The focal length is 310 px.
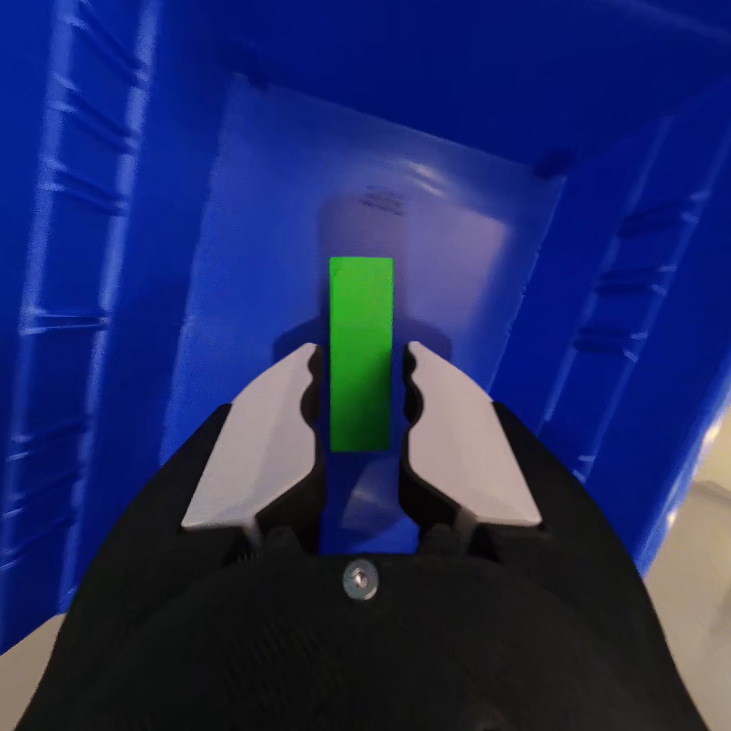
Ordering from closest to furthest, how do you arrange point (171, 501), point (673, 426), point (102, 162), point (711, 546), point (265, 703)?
point (265, 703)
point (171, 501)
point (673, 426)
point (102, 162)
point (711, 546)

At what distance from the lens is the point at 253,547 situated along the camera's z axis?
0.065 m

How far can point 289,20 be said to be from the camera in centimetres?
12.5

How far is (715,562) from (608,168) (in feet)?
0.880

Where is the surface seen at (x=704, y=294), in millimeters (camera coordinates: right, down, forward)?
(100, -21, 90)

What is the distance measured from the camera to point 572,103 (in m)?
0.125

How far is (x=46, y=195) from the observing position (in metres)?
0.097

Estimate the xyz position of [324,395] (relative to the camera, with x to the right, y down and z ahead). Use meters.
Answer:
(-0.024, 0.017, 0.182)

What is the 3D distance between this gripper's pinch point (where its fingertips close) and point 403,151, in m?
0.110

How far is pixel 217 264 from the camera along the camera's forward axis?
0.561ft

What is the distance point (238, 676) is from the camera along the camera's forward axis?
1.59 inches

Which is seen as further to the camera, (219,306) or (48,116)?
(219,306)

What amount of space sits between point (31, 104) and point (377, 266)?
0.115 m

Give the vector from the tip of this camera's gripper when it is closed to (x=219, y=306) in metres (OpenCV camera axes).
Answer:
(-0.082, -0.027, 0.030)

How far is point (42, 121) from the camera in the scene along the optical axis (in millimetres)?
92

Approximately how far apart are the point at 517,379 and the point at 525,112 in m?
0.121

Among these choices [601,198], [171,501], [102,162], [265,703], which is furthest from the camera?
[601,198]

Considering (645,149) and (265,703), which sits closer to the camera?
(265,703)

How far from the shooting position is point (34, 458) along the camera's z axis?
0.115 m

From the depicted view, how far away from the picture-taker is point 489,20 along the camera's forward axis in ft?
0.345

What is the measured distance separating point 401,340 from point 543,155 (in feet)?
0.382

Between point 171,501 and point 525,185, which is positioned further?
point 525,185

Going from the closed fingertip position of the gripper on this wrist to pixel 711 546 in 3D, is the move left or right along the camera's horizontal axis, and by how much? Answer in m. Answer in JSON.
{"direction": "right", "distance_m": 0.235}

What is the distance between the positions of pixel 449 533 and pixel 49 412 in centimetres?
14.8

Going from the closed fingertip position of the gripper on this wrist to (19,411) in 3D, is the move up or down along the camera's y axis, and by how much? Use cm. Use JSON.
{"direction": "down", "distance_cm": 2.3}

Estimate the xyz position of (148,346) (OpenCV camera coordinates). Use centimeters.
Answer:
(-10.9, -1.0, 15.5)

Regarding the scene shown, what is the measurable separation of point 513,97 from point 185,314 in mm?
191
